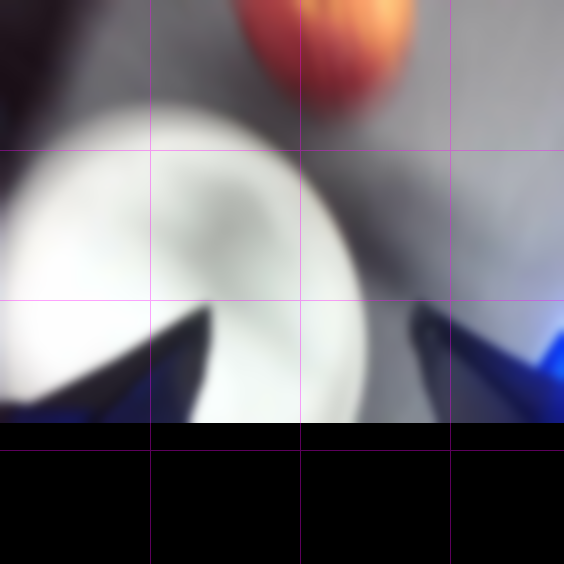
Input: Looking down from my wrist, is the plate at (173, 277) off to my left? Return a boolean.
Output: True
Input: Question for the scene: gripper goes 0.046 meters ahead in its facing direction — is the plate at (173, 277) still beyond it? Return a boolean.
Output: True
